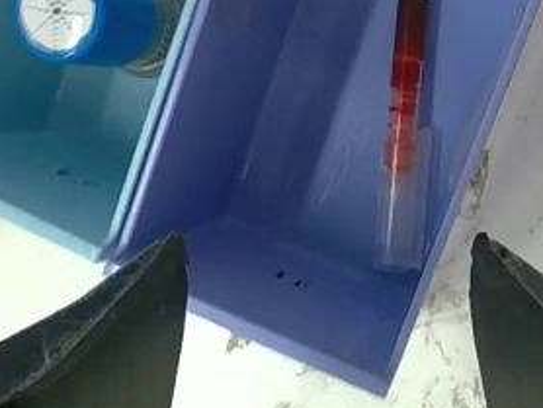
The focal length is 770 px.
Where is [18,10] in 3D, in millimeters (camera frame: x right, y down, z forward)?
(-65, -50, 201)

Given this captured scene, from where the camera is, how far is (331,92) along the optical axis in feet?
0.79

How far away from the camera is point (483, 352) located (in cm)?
13.8

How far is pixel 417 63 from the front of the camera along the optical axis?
0.23m

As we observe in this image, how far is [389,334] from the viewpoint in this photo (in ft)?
0.65

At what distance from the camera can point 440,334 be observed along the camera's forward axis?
0.801 ft

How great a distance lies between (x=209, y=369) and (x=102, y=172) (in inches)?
3.06

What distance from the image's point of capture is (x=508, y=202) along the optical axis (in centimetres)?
23.2

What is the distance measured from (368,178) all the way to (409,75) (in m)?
0.04

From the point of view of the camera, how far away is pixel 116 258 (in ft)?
0.62

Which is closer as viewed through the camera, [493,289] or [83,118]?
[493,289]

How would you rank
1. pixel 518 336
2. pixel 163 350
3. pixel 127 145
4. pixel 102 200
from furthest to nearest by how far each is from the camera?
pixel 127 145 > pixel 102 200 > pixel 163 350 > pixel 518 336

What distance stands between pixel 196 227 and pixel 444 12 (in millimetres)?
100

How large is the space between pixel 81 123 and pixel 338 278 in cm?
10.7

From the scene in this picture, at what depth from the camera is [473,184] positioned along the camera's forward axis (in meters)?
0.24

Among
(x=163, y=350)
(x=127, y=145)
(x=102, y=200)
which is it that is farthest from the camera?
(x=127, y=145)

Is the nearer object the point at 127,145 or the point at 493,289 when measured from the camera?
the point at 493,289

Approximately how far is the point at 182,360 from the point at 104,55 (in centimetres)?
11.6

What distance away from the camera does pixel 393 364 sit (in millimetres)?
179

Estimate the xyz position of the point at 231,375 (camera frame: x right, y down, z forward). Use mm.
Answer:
(-13, 59, 269)

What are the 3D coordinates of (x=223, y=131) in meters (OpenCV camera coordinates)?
(-0.014, -0.021, 0.224)

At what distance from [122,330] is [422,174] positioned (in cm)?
14.4

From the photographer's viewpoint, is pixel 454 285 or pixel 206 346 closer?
pixel 454 285
